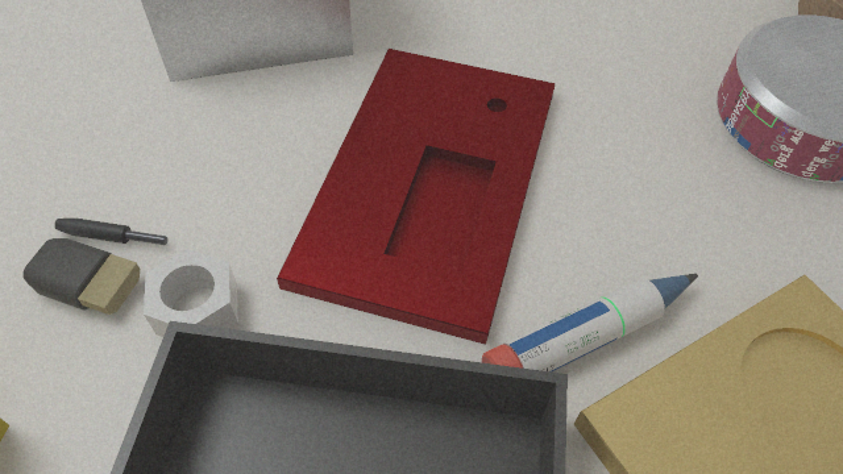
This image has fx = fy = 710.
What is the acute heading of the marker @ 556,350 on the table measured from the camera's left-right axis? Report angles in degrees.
~27 degrees
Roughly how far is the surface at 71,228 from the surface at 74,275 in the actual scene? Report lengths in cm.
~3 cm
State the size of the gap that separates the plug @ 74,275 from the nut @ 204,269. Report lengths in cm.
~1 cm
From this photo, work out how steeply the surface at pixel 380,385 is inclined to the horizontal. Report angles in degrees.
~90 degrees
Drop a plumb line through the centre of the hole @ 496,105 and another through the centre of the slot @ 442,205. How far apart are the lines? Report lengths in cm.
~7 cm
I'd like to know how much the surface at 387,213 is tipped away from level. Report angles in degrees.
~0 degrees
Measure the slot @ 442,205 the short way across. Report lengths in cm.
~3 cm
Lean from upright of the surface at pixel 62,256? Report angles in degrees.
~90 degrees
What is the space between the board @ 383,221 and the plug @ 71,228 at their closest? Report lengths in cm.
~5 cm
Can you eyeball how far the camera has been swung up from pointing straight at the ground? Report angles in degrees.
~35 degrees
